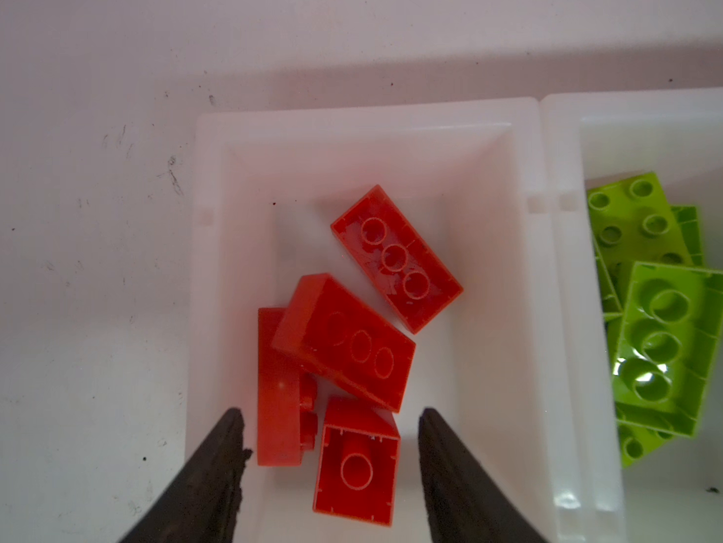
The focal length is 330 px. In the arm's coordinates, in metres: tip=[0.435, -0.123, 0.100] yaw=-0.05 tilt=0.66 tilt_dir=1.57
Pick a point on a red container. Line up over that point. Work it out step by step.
Red container: pixel (366, 114)
Going straight down, the gripper lands at: (332, 391)
Error right in the image: about 0.012 m
Error up in the image: about 0.096 m
Image right, in the arm's axes = (cos(yaw), sin(yaw)) = (cos(-0.05), sin(-0.05)) = (0.999, -0.050)
Image up, in the arm's axes = (-sin(yaw), cos(yaw)) = (0.050, 0.999)
Move = error right * image right + error up * image up = 0.012 * (0.999, -0.050) + 0.096 * (0.050, 0.999) = (0.017, 0.095) m
Goal = tip + move = (0.435, -0.123) + (0.017, 0.095) = (0.452, -0.028) m
Length of the move = sqrt(0.017^2 + 0.095^2) = 0.097 m
Lined up before moving (within 0.02 m)? 0.097 >= 0.02, so no
